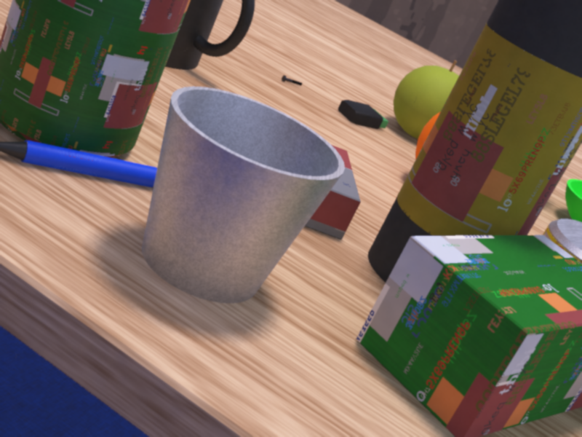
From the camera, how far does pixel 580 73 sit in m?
0.465

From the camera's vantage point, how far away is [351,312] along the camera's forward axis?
47.9 cm

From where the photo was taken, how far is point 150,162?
0.541 meters

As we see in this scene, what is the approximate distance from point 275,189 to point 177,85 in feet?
1.018

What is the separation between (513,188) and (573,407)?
118mm

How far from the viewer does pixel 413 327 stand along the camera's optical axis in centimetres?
43.0

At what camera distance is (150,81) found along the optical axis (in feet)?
1.647

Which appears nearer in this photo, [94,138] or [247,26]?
[94,138]

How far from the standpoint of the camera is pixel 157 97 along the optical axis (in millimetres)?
642

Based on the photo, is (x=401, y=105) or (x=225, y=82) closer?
(x=225, y=82)

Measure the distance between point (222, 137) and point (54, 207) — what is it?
0.291ft

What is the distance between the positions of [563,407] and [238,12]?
24.57 inches

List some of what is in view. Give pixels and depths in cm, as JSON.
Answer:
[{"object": "marker", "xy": [80, 162], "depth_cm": 48.2}, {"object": "cup", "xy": [230, 195], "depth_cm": 39.7}]

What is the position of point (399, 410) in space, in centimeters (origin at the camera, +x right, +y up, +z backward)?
(4.9, -8.6, -41.5)

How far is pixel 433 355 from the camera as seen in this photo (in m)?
0.422

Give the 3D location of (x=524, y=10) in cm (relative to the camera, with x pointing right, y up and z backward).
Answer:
(11.8, 10.5, -46.8)

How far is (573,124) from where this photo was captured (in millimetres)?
480

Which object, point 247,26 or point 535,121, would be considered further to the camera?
point 247,26
